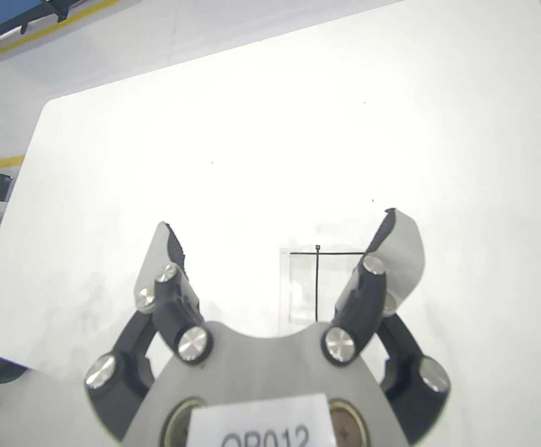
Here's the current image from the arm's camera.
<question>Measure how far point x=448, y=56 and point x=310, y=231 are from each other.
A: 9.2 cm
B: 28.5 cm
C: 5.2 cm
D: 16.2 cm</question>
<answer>B</answer>
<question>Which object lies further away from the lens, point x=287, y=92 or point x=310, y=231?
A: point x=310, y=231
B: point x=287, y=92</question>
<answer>B</answer>
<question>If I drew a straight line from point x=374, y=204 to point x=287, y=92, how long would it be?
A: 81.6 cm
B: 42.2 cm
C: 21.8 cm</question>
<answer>C</answer>
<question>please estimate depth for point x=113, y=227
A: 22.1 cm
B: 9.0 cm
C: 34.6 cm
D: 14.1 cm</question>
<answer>C</answer>
